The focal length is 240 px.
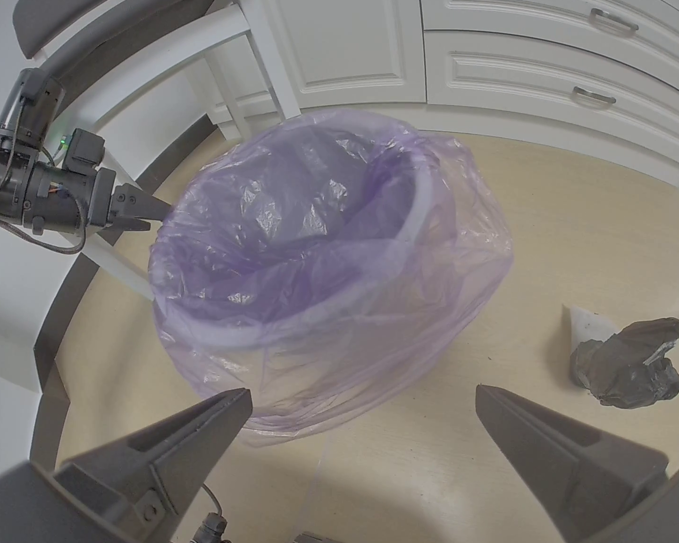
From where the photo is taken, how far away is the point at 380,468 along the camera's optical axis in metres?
0.249

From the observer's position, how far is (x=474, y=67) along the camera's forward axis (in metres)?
0.389

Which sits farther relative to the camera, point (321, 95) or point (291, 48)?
point (321, 95)

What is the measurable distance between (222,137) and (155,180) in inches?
13.29

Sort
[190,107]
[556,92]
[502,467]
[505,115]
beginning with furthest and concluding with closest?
[190,107], [505,115], [556,92], [502,467]

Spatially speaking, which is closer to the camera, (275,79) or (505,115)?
(275,79)

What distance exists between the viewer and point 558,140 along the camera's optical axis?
0.424 metres

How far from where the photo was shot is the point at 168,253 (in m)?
0.167

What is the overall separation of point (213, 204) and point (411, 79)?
56.1 centimetres

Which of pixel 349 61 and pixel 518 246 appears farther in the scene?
pixel 349 61

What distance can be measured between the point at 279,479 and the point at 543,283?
0.483m

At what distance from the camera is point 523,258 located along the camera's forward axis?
340 millimetres

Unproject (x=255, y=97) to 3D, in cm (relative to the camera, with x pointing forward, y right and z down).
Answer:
(66.6, -27.7, -55.5)

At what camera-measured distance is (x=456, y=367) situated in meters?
0.292

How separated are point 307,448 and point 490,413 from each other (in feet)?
0.960

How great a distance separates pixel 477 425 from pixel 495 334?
12.7 cm

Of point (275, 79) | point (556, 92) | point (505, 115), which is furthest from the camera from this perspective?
point (505, 115)

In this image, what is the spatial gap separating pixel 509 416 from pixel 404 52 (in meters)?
0.661

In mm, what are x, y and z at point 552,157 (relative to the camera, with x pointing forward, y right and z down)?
(434, 515, -281)

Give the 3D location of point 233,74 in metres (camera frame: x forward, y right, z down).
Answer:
(0.604, -0.343, -0.610)

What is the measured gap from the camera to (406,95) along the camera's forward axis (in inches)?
20.35

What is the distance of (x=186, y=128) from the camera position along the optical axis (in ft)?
2.941

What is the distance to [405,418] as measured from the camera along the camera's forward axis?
276mm
